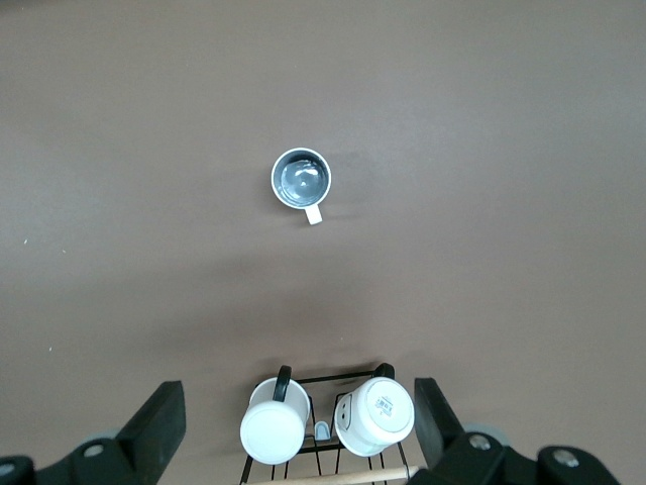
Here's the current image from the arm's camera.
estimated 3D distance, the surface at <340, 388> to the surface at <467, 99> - 0.52 m
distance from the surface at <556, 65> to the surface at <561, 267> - 0.32 m
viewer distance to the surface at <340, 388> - 0.67 m
